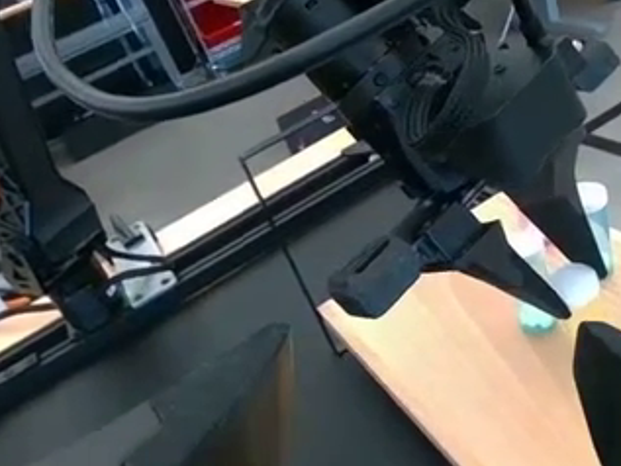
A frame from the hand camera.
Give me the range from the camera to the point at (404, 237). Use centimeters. 29.6 centimeters
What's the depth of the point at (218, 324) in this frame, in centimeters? 59.9 centimeters
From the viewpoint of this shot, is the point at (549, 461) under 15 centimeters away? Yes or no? no
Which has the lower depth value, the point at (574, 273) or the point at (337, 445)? the point at (574, 273)
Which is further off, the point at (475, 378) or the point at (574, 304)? the point at (475, 378)
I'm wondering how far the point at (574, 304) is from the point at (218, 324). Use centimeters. 36.1 centimeters
